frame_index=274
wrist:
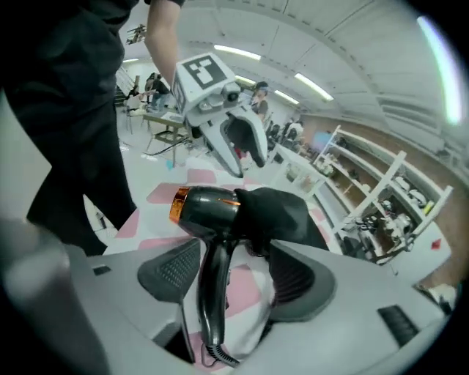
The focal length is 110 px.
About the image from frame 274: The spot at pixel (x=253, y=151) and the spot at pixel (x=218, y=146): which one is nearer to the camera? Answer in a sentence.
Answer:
For the spot at pixel (x=253, y=151) versus the spot at pixel (x=218, y=146), closer to the camera is the spot at pixel (x=218, y=146).
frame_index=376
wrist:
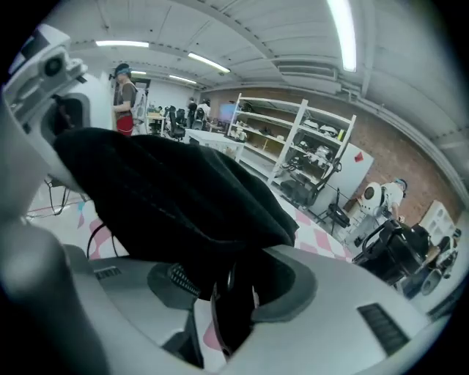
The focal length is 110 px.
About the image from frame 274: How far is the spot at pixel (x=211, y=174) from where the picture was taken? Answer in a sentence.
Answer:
The spot at pixel (x=211, y=174) has a depth from the camera of 334mm.
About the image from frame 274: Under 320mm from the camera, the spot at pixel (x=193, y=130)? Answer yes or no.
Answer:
yes
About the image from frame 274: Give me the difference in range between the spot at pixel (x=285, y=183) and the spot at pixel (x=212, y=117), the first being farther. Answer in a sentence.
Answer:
Taking the spot at pixel (x=212, y=117) as the reference, the spot at pixel (x=285, y=183) is farther away by 2378mm.
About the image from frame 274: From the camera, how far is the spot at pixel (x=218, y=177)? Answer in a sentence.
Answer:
The spot at pixel (x=218, y=177) lies at roughly 336mm from the camera.
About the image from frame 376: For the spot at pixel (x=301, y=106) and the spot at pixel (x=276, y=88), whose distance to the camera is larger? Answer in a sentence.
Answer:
When the spot at pixel (x=301, y=106) and the spot at pixel (x=276, y=88) are compared by camera distance, the farther is the spot at pixel (x=276, y=88).
